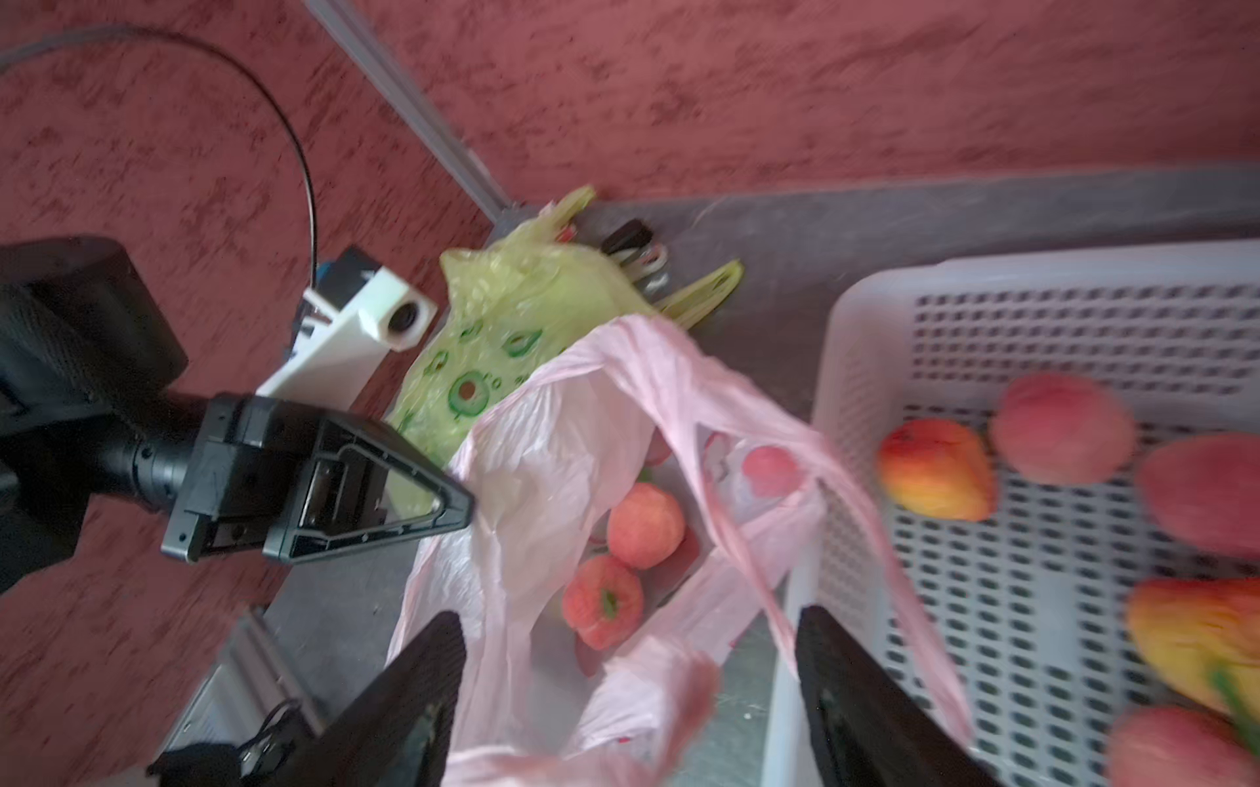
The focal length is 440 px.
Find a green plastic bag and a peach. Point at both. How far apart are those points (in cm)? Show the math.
Green plastic bag: pixel (535, 290), depth ≈ 56.9 cm
Peach: pixel (1060, 427), depth ≈ 25.7 cm
Gap across the image ≈ 39.2 cm
Depth gap = 56.9 - 25.7 = 31.2 cm
Total distance = √(gap across the image² + depth gap²) = √(39.2² + 31.2²) = 50.1 cm
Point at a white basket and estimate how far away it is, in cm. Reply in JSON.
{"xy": [1144, 318], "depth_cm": 25.8}
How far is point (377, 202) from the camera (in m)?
0.692
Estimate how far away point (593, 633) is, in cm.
34.0
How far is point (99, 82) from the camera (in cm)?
45.9
